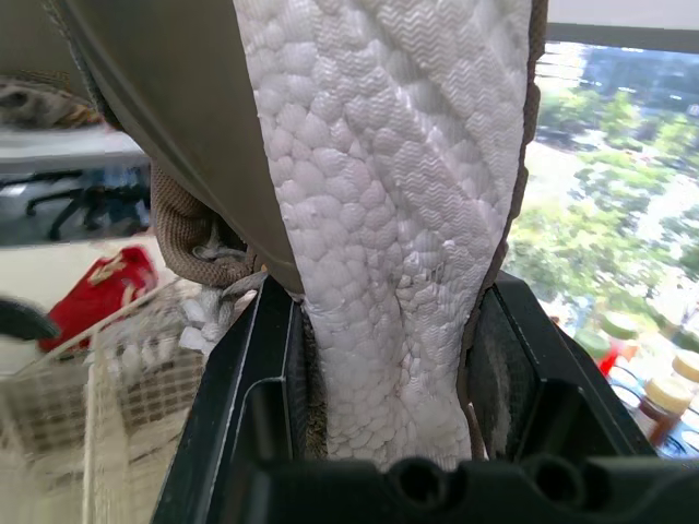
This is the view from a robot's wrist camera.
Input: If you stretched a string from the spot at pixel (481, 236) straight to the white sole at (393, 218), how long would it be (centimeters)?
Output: 1.4 cm
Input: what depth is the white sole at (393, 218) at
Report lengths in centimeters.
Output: 6.4 cm
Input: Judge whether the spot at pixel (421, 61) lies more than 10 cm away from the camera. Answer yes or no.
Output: no
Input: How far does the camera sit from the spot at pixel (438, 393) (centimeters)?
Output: 8.1 cm
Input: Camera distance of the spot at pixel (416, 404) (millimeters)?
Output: 82 mm
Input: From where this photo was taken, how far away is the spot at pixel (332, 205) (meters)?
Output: 0.061 m
